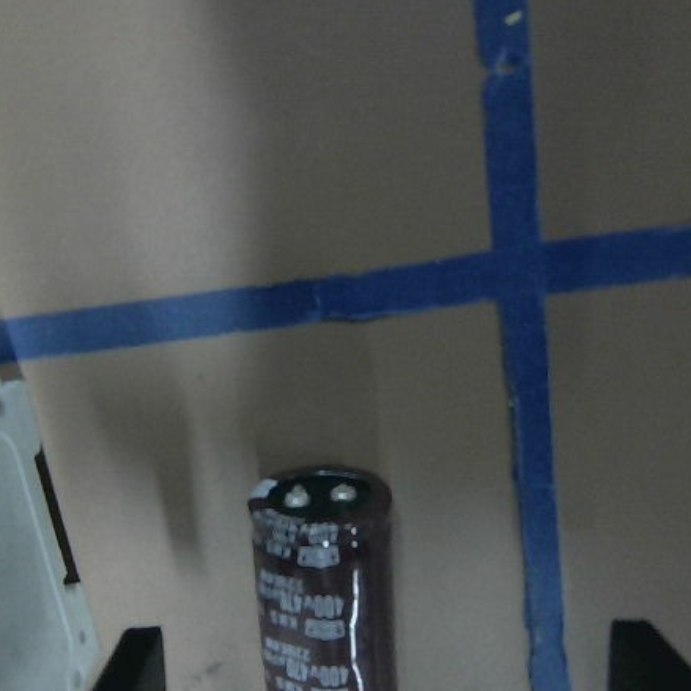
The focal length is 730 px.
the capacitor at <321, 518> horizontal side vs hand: left
